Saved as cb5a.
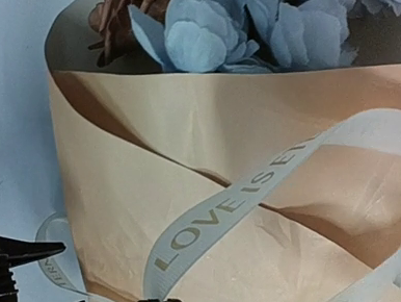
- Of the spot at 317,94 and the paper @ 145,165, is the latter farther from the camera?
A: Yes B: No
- A
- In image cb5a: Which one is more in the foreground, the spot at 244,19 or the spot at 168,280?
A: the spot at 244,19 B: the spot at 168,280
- B
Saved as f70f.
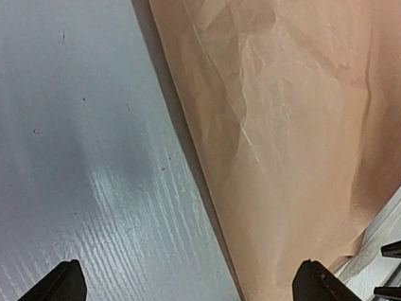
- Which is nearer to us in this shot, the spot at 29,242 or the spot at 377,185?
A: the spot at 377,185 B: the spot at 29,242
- B
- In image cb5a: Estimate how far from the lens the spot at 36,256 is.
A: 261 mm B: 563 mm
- A
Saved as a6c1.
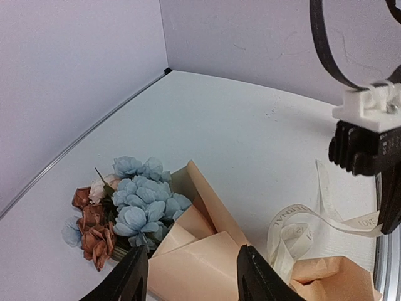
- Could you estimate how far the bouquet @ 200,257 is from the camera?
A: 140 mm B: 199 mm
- B
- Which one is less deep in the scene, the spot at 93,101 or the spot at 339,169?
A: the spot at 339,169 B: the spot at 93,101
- A
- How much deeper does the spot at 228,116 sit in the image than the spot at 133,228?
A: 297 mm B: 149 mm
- A
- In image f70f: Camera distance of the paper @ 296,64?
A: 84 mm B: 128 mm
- B
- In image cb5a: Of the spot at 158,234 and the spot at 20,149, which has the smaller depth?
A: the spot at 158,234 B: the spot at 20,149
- A
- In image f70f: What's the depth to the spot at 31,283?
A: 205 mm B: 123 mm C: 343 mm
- B
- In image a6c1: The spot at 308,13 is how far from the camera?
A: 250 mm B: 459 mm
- B
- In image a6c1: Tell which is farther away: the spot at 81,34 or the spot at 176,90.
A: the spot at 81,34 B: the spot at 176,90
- B
